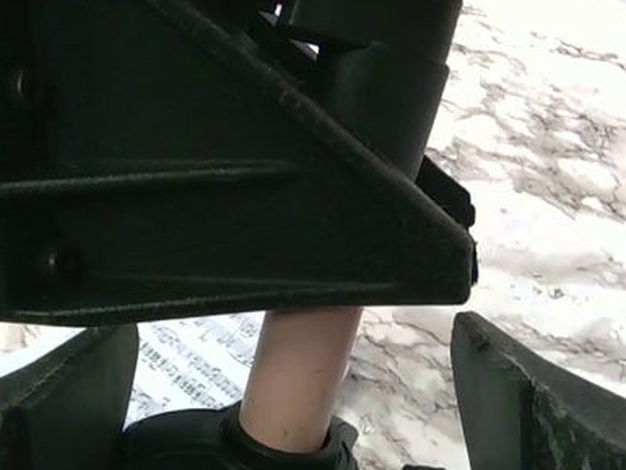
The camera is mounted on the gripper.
1. Point x=574, y=230 and point x=38, y=441: which of them is farther from the lens?
Options: point x=574, y=230 | point x=38, y=441
point x=574, y=230
2. how about point x=391, y=215, is it farther than 200 mm from the camera
Options: Yes | No
No
3. Q: distance between point x=391, y=215 and point x=539, y=134?
Options: 1565 mm | 415 mm | 214 mm | 806 mm
415 mm
4. depth from camera for point x=386, y=109
Options: 108 mm | 222 mm
108 mm
5. What's the camera's distance to point x=586, y=391?
Options: 321 mm | 173 mm | 93 mm
93 mm
6. Estimate the distance that separates point x=586, y=391 and point x=574, y=230.
Options: 240 mm | 358 mm
358 mm
7. Distance from camera: which is greater, point x=539, y=134 or point x=39, y=248?
Options: point x=39, y=248 | point x=539, y=134
point x=539, y=134
